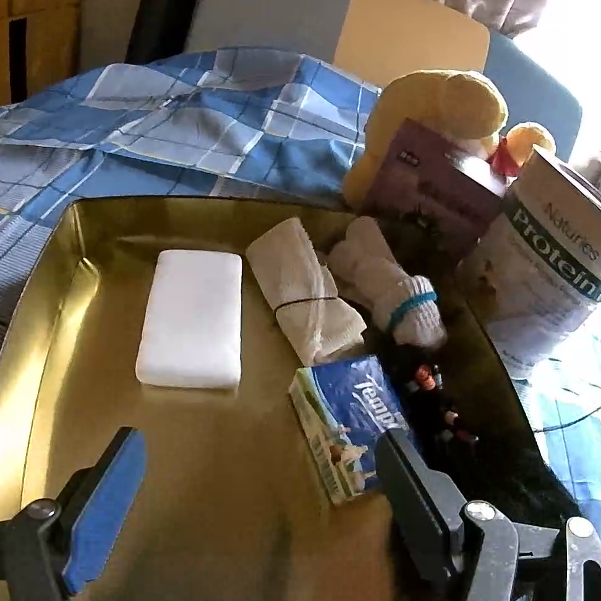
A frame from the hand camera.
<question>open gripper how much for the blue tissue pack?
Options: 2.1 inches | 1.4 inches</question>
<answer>2.1 inches</answer>
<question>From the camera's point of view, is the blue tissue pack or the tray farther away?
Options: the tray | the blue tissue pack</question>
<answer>the blue tissue pack</answer>
